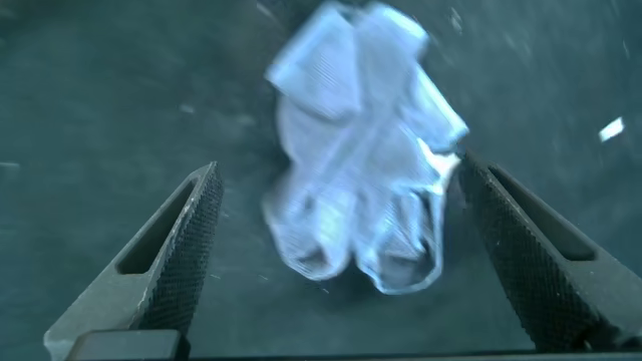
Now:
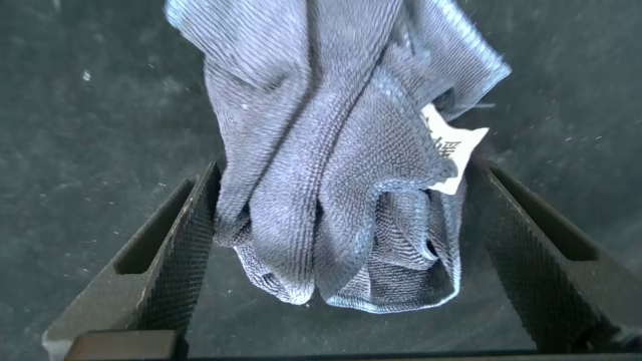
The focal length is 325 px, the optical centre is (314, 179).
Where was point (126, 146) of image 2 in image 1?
[208, 160]
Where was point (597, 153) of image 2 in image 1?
[523, 185]
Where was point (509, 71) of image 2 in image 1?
[465, 127]
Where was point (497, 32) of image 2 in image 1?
[457, 103]
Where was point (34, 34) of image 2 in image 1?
[159, 81]
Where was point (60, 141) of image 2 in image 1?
[161, 154]
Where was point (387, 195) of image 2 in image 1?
[397, 197]
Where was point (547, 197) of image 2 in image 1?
hidden
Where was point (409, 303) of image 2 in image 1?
[403, 282]
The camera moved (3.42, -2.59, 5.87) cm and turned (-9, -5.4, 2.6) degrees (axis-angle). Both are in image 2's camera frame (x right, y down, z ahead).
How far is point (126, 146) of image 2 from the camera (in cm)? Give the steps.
Match in image 1: (208, 160)
Lens distortion: small
With the camera's turn undone = (208, 160) rotated by (9, 5.4, -2.6) degrees = (237, 113)
Disparity in x = 237 - 126 = 111 px
Pixels from centre = 237 - 314 = -77 px
Depth = (focal length × move right - pixels from centre × move ahead) / disparity = (325 × 3.42 - (-77) × 5.87) / 111 = (1111.5 - (-451.99)) / 111 = 1563.49 / 111 = 14.1 cm
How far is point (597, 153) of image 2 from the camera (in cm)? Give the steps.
Match in image 1: (523, 185)
Lens distortion: small
With the camera's turn undone = (523, 185) rotated by (9, 5.4, -2.6) degrees = (571, 121)
Disparity in y = 121 - 153 = -32 px
Pixels from centre = 121 - 179 = -58 px
Depth = (focal length × move down - pixels from centre × move ahead) / disparity = (325 × (-2.59) - (-58) × 5.87) / (-32) = (-841.75 - (-340.46)) / (-32) = -501.29 / (-32) = 15.7 cm
